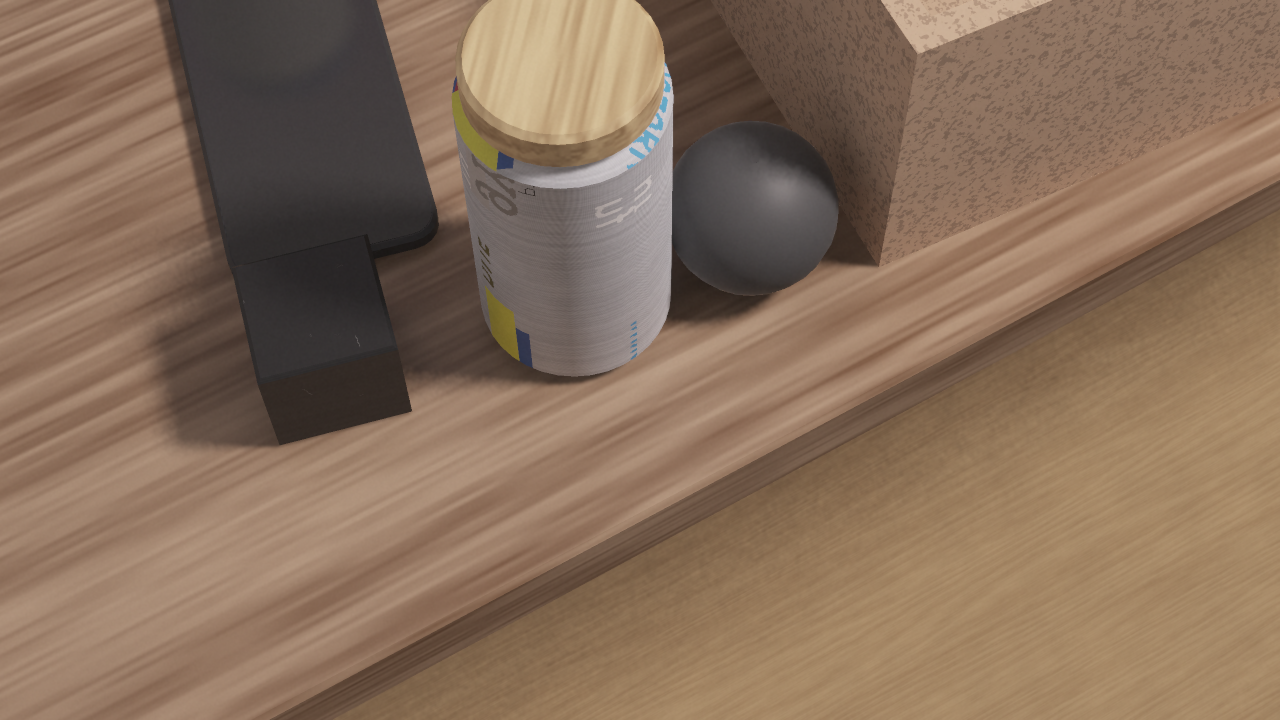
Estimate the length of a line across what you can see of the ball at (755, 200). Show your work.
Actual size: about 5.7 cm
Endpoints: (755, 121), (755, 295)
Apparent size = 295 - 121 = 174 px
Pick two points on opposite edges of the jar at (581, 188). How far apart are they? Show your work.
Actual size: about 6.2 cm
Endpoints: (464, 188), (671, 188)
Apparent size = 671 - 464 = 207 px
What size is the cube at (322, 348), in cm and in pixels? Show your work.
Actual size: about 6.0 cm
Endpoints: (298, 251), (343, 428)
Apparent size = sqrt((343 - 298)^2 + (428 - 251)^2) = 183 px
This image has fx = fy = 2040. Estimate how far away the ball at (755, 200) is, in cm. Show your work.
Depth = focal length * actual size / apparent size = 2040 * 5.7 / 174 = 66.8 cm
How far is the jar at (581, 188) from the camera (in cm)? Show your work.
Depth = focal length * actual size / apparent size = 2040 * 6.2 / 207 = 61.1 cm
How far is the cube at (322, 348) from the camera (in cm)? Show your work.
Depth = focal length * actual size / apparent size = 2040 * 6.0 / 183 = 66.9 cm
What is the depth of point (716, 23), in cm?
75.7
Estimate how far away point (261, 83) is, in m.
0.73
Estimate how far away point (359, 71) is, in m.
0.74
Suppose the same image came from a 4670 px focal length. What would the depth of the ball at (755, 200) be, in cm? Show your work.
Depth = focal length * actual size / apparent size = 4670 * 5.7 / 174 = 153.0 cm
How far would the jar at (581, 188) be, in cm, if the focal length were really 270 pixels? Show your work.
Depth = focal length * actual size / apparent size = 270 * 6.2 / 207 = 8.1 cm
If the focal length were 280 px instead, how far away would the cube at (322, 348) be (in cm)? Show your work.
Depth = focal length * actual size / apparent size = 280 * 6.0 / 183 = 9.2 cm
